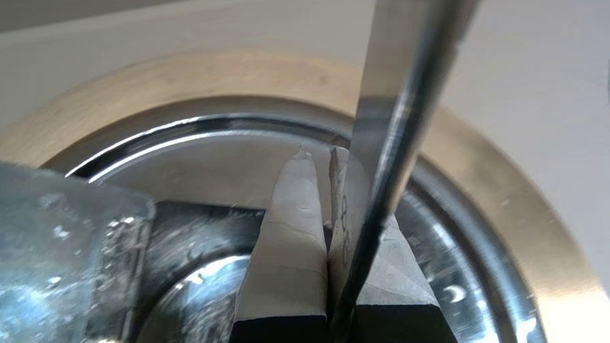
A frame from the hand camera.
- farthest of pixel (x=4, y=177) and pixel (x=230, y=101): Pixel (x=230, y=101).
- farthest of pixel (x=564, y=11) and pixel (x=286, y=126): Pixel (x=564, y=11).
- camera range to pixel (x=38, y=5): 9 inches.
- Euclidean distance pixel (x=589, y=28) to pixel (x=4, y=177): 12 inches.
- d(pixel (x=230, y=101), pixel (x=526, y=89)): 6 inches.
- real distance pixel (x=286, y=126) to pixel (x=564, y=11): 7 inches.
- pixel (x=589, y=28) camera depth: 10 inches.
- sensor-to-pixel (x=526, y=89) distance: 9 inches.
